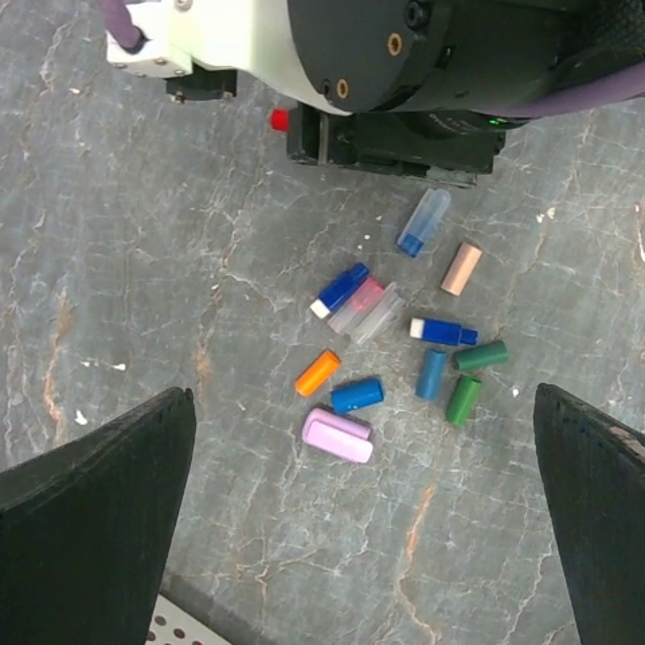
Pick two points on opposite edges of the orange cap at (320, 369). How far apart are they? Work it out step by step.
True span ≈ 3.3 cm
Edges: (298, 392), (335, 355)
Span in pixels = √((335 - 298)² + (392 - 355)²) = 52 px
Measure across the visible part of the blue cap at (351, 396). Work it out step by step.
True span ≈ 3.1 cm
Edges: (332, 402), (380, 388)
Span in pixels = √((380 - 332)² + (402 - 388)²) = 50 px
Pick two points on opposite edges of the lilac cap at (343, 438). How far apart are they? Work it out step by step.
True span ≈ 4.4 cm
Edges: (305, 423), (371, 449)
Span in pixels = √((371 - 305)² + (449 - 423)²) = 71 px
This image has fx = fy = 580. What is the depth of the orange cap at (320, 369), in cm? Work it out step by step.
Depth = focal length × true span / span in pixels = 580 × 3.3 / 52 = 36.8 cm
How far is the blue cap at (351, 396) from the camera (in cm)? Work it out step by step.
Depth = focal length × true span / span in pixels = 580 × 3.1 / 50 = 36.0 cm
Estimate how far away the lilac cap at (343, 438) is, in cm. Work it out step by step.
Depth = focal length × true span / span in pixels = 580 × 4.4 / 71 = 35.9 cm
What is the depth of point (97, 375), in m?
0.39
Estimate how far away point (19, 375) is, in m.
0.39
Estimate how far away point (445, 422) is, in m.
0.37
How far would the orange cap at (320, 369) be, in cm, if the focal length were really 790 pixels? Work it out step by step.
Depth = focal length × true span / span in pixels = 790 × 3.3 / 52 = 50.1 cm
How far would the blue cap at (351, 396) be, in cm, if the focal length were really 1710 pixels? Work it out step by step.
Depth = focal length × true span / span in pixels = 1710 × 3.1 / 50 = 106.0 cm
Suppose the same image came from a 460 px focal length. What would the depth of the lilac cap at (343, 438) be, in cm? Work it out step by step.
Depth = focal length × true span / span in pixels = 460 × 4.4 / 71 = 28.5 cm
